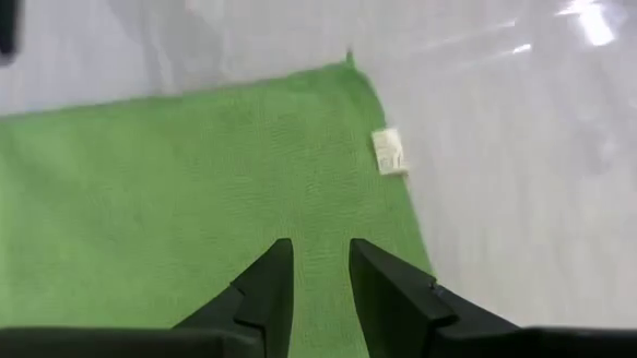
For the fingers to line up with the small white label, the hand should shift 3.8 cm to the right.
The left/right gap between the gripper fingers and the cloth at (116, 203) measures 9.5 cm to the left.
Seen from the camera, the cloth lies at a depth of 17.1 cm.
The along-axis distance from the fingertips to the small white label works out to 8.3 cm.
